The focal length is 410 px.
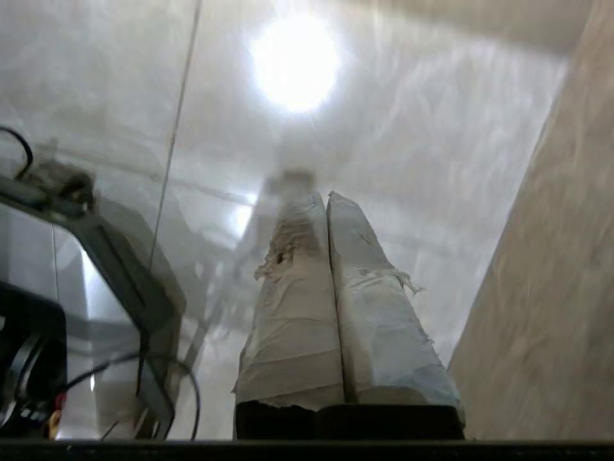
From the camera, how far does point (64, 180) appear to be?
0.614 m

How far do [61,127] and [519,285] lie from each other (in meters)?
0.754

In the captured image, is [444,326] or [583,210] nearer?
[583,210]

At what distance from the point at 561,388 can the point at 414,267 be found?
26.5 centimetres

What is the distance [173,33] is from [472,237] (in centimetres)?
57.2

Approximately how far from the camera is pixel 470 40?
63.1cm

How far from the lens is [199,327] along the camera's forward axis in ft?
2.384

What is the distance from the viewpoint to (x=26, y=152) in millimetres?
637

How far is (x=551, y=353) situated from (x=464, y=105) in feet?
1.233

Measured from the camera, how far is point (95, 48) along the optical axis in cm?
61.2

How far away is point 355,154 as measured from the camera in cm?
66.2

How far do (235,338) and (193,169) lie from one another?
0.998ft

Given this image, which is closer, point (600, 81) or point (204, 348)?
point (600, 81)

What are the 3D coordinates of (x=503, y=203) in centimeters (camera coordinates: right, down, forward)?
(31.8, -4.4, 68.6)

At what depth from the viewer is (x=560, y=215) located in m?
0.586

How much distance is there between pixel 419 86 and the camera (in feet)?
2.108

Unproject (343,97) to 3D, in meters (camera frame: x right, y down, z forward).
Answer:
(0.054, -0.205, 0.642)

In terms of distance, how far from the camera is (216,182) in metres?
0.665

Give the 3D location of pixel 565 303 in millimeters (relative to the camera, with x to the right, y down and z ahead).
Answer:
(333, 95, 546)

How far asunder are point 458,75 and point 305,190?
0.963ft

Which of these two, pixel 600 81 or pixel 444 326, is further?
pixel 444 326
